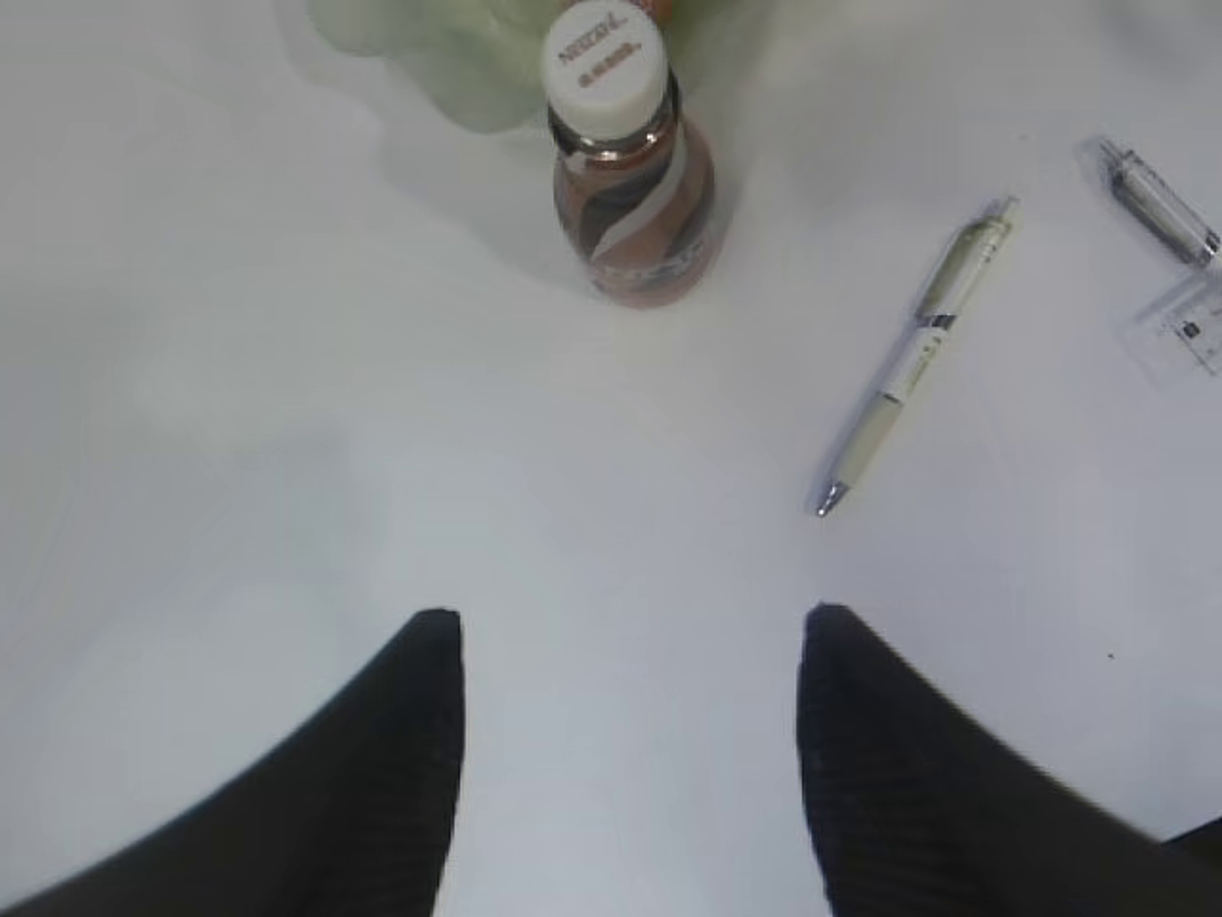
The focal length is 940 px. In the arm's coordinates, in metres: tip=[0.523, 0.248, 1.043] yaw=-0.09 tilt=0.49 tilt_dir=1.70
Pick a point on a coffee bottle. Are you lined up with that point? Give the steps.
Coffee bottle: at (634, 167)
Spot straight below the gripper: (696, 578)
Gap right in the image ≈ -0.013 m
Gap up in the image ≈ 0.121 m
Image right, in the arm's axes = (cos(yaw), sin(yaw)) = (cos(-0.09), sin(-0.09)) = (0.996, -0.090)
Image up, in the arm's axes = (-sin(yaw), cos(yaw)) = (0.090, 0.996)
Move = gap right · image right + gap up · image up = -0.013 · (0.996, -0.090) + 0.121 · (0.090, 0.996) = (-0.002, 0.122) m
Goal = tip + move = (0.523, 0.248) + (-0.002, 0.122) = (0.521, 0.370) m
Length of the move = √((-0.002)² + 0.122²) = 0.122 m
Lined up (within 0.02 m)? 0.122 ≥ 0.02, so no
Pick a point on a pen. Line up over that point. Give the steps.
Pen: at (974, 249)
Spot straight below the gripper: (696, 578)
Gap right in the image ≈ 0.111 m
Gap up in the image ≈ 0.130 m
Image right, in the arm's axes = (cos(yaw), sin(yaw)) = (cos(-0.09), sin(-0.09)) = (0.996, -0.090)
Image up, in the arm's axes = (-sin(yaw), cos(yaw)) = (0.090, 0.996)
Move = gap right · image right + gap up · image up = 0.111 · (0.996, -0.090) + 0.130 · (0.090, 0.996) = (0.122, 0.119) m
Goal = tip + move = (0.523, 0.248) + (0.122, 0.119) = (0.645, 0.367) m
Length of the move = √(0.122² + 0.119²) = 0.170 m
Lined up already (within 0.02 m)? 0.170 ≥ 0.02, so no
